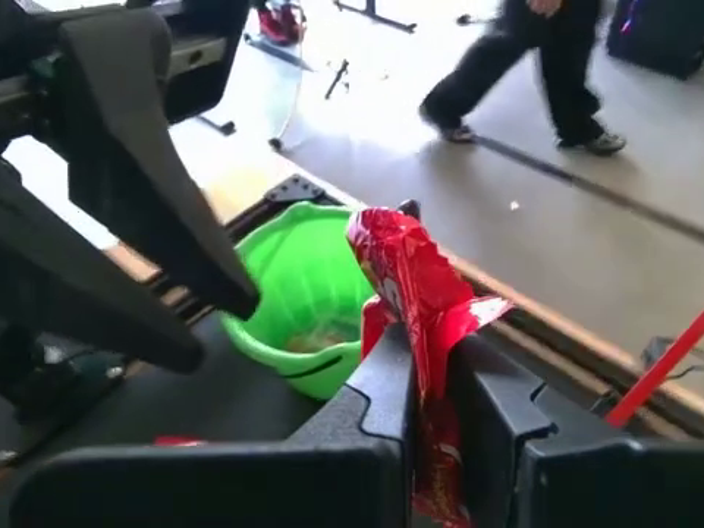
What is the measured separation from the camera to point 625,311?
4.828 ft

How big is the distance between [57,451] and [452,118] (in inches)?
79.91

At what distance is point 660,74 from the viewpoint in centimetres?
239.5

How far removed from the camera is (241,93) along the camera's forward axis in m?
2.647

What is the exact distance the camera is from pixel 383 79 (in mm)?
2604

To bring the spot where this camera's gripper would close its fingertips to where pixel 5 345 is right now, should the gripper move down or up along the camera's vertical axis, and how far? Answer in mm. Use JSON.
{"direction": "down", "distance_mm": 49}

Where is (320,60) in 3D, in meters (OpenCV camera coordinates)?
(-0.179, -1.195, 2.819)

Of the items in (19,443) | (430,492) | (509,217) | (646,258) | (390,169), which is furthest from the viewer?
(390,169)

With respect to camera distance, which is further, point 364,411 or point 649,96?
point 649,96

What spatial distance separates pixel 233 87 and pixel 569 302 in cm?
212.0

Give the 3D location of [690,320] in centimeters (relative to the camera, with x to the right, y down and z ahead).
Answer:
(108.4, 18.2, 142.5)

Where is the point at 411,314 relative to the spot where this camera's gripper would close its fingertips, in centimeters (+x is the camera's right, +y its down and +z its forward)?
(-0.8, -0.8, -1.2)

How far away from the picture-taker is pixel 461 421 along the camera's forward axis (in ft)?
0.282

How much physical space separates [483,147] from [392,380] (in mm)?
2199

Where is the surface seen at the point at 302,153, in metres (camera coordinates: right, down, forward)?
(-0.220, -0.512, 2.230)

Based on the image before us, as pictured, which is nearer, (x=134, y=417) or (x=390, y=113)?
(x=134, y=417)

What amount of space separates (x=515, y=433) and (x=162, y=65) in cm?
12.9

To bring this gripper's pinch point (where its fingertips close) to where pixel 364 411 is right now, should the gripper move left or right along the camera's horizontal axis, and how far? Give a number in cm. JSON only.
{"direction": "left", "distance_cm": 1.9}

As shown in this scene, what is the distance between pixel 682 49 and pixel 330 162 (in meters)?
1.901

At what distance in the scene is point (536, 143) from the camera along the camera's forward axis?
2.108m

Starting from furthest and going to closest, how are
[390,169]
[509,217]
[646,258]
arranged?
[390,169]
[509,217]
[646,258]

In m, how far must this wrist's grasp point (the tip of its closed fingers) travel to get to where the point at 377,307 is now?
0.017

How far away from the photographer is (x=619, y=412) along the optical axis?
0.301m

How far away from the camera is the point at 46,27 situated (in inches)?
4.90

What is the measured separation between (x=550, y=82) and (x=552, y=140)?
0.316 m

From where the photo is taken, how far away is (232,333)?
378 mm

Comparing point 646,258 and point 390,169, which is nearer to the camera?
point 646,258
